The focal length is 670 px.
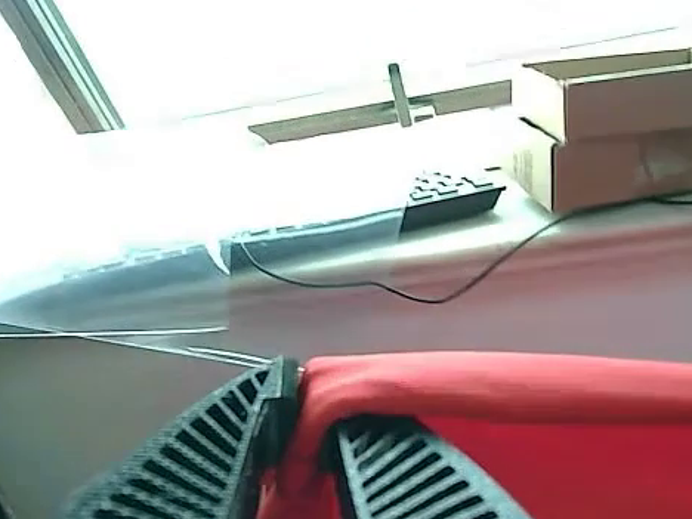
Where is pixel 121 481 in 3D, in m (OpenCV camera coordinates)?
(-0.031, 0.031, 0.094)

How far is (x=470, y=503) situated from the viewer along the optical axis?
0.304 ft

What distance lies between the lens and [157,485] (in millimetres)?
95

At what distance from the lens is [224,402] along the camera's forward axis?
0.384 feet

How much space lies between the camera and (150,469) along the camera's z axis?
0.327 ft

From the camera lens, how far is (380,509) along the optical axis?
0.312 ft

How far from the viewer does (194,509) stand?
0.09 metres

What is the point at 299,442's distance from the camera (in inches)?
4.79

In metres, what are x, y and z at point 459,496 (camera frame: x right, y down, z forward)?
(0.016, 0.033, 0.094)

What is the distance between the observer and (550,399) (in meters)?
0.13

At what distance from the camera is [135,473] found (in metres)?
0.10
